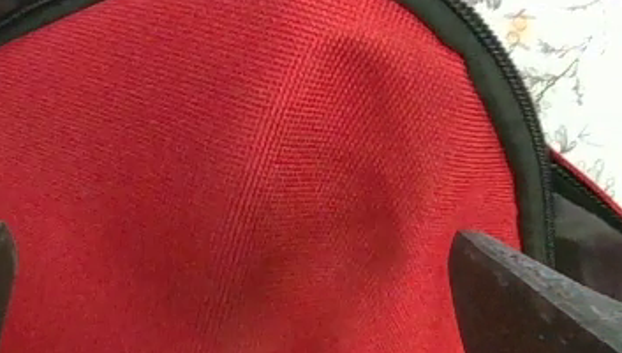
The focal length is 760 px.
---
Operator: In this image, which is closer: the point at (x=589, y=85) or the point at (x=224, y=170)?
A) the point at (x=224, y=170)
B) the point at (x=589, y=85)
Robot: A
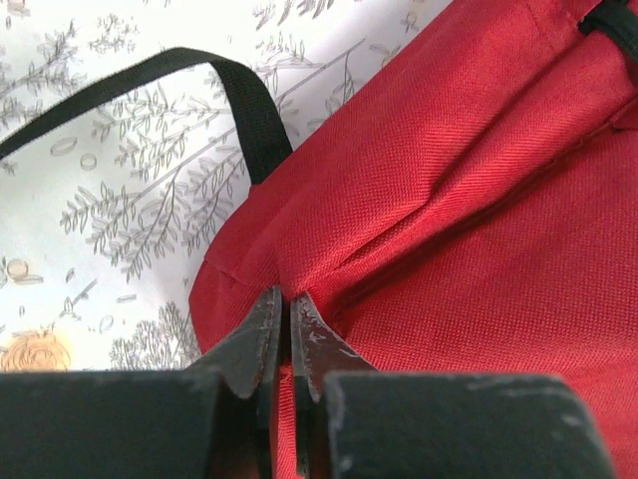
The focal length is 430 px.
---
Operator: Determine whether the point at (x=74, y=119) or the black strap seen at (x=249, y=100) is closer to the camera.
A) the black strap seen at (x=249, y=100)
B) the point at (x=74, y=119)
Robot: B
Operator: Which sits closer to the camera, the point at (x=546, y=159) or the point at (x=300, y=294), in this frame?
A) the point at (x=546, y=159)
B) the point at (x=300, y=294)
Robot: B
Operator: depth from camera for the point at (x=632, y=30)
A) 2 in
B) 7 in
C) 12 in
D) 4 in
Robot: B
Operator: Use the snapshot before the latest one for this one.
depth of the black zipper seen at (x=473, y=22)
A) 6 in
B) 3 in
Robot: A
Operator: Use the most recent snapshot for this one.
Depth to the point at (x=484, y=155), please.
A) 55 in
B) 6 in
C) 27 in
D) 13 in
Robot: B
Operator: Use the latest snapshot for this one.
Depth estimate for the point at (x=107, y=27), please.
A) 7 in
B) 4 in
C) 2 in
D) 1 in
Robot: A
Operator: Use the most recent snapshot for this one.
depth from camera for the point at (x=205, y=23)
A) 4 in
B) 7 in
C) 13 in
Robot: B
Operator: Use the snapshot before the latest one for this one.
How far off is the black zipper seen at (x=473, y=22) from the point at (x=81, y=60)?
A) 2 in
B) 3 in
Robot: B
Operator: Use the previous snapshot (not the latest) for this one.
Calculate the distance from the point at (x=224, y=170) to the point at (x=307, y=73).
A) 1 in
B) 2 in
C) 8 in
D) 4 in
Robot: A
